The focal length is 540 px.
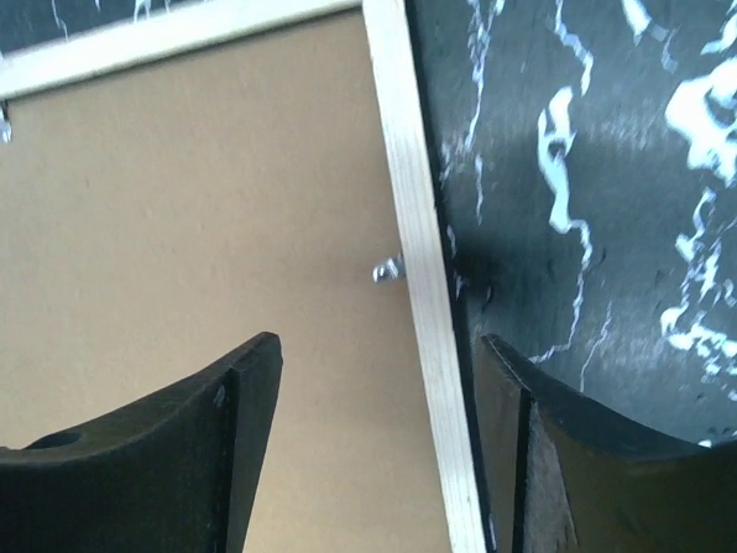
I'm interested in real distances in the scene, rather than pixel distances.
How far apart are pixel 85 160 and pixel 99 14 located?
6.4 cm

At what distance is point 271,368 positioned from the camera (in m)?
0.143

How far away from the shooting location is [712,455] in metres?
0.040

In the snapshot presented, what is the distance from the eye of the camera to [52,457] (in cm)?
6.4

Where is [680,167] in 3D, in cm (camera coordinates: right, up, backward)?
(11.4, 4.0, -18.8)

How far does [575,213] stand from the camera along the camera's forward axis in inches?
7.97

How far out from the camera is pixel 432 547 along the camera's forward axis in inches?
9.43

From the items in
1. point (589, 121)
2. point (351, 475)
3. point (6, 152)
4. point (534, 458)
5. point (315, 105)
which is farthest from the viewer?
point (6, 152)

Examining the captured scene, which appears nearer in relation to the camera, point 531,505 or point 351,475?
point 531,505

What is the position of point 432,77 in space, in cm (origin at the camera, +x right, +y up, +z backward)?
(2.5, 7.8, -20.9)

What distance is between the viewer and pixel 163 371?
0.267m

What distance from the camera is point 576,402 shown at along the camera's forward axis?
90 mm

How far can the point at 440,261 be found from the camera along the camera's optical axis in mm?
206

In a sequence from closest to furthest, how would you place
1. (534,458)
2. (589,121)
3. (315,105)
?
1. (534,458)
2. (589,121)
3. (315,105)

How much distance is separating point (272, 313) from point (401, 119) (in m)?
0.102

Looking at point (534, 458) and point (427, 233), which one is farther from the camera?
point (427, 233)

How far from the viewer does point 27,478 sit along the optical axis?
0.050 m

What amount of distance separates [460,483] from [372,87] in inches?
6.53

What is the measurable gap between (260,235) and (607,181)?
143 millimetres

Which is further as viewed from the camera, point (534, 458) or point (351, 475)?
point (351, 475)

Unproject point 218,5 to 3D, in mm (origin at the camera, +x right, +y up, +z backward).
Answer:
(-58, 105, -211)

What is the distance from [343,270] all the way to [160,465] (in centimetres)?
15.7

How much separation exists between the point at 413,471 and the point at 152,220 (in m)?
0.162
